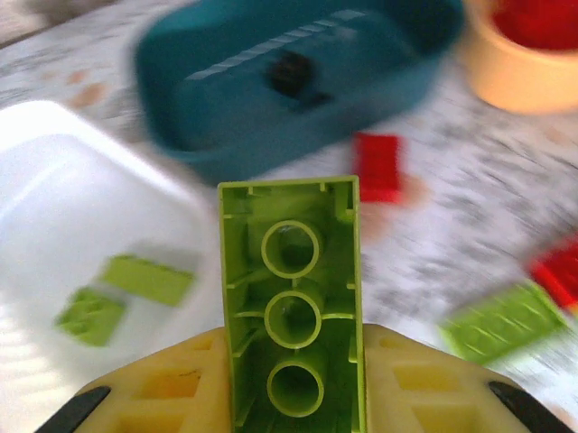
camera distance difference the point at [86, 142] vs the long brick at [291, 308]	20.1 centimetres.
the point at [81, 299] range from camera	24.0 centimetres.
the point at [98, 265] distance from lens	27.5 centimetres.
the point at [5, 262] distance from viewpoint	29.1 centimetres.
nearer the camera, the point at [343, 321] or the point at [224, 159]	The point at [343, 321].
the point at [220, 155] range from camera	22.7 centimetres.
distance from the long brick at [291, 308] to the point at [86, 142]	27.7 centimetres.
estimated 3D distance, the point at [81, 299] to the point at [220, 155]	13.9 centimetres.
